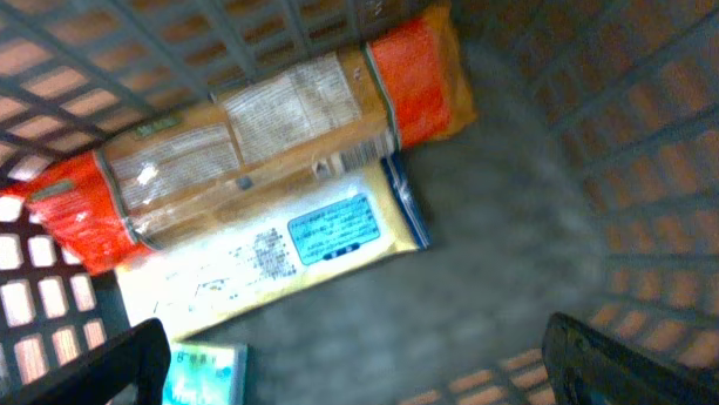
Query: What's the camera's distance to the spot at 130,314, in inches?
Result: 10.9 in
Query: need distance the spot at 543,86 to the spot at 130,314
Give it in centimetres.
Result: 33.8 cm
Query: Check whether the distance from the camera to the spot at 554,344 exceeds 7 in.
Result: no
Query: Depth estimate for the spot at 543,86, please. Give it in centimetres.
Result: 26.4 cm
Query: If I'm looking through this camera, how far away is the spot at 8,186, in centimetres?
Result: 24.3 cm
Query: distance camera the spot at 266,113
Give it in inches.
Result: 10.1 in
